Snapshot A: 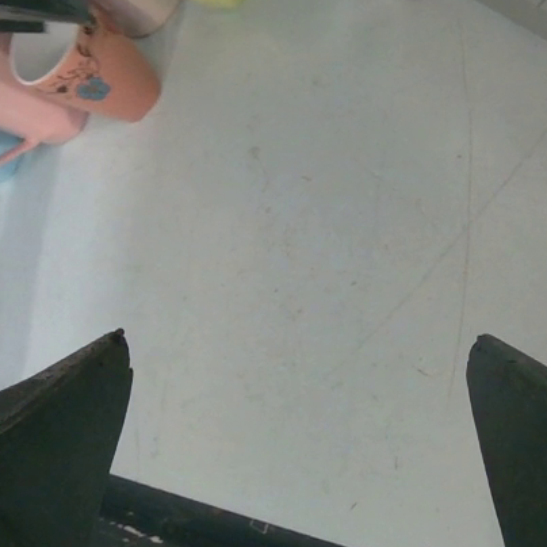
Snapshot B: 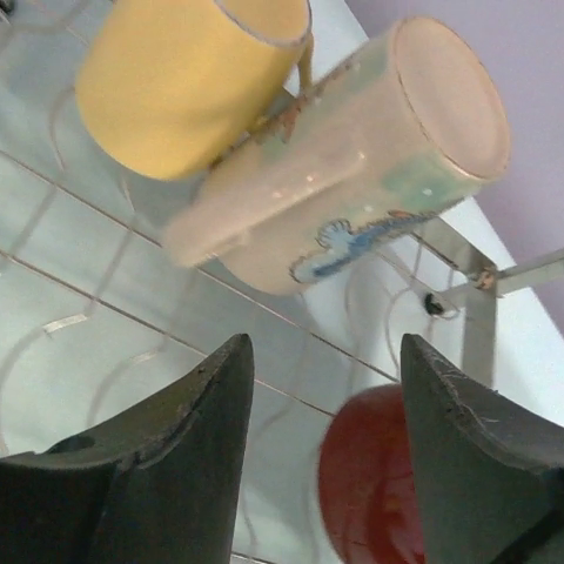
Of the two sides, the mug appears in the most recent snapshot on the right.
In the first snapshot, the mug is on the left.
